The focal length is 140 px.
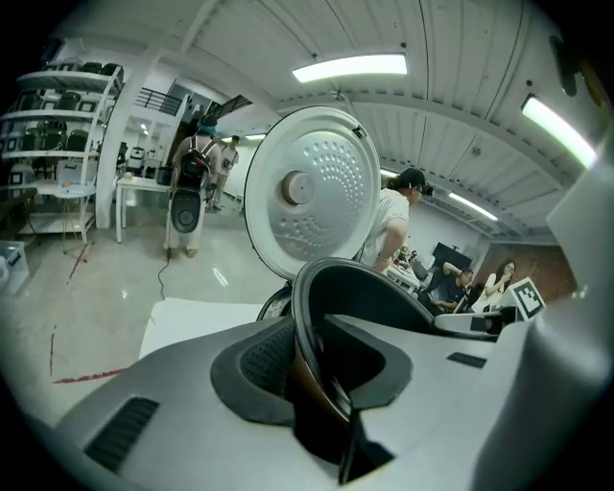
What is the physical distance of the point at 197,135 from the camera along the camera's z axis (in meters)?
1.060

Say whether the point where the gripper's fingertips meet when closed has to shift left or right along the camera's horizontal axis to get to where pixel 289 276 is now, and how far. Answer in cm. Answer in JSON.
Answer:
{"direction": "left", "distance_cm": 3.5}

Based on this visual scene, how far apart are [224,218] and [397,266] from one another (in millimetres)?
3562

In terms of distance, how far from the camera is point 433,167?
2.251 m

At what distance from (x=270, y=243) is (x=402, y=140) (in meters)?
3.212

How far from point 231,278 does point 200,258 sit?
0.541m

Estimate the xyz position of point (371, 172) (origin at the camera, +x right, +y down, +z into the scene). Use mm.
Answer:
(121, -138, 244)

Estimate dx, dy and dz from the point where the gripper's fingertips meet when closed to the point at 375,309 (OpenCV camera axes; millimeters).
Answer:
(77, 27, 53)

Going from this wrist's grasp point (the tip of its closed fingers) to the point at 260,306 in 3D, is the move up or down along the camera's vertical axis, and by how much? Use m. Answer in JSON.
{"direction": "down", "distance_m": 0.137}

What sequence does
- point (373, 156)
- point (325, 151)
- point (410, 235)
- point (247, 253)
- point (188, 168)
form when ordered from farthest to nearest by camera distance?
1. point (410, 235)
2. point (247, 253)
3. point (188, 168)
4. point (373, 156)
5. point (325, 151)

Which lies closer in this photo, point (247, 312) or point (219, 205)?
point (247, 312)

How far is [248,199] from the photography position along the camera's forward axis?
13.5 centimetres

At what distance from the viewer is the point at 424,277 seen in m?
3.474

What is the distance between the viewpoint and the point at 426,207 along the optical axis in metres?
3.580

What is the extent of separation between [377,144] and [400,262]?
2.487 meters

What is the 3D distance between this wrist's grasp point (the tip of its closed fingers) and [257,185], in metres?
0.130

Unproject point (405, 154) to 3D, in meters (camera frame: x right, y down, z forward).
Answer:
(2.044, -1.900, 2.413)

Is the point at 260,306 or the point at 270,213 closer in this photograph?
the point at 270,213

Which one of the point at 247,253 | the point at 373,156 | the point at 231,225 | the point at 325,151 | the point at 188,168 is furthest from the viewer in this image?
the point at 231,225

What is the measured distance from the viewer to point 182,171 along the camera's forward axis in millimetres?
1028

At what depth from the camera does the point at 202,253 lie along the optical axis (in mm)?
1765

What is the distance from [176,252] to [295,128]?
7.148 feet

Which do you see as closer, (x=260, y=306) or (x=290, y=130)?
(x=290, y=130)

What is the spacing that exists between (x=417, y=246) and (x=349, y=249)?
4.822m

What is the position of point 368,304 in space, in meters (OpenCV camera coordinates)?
(0.075, 0.073, 0.163)

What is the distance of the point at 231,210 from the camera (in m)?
3.552

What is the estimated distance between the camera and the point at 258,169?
12.8 centimetres
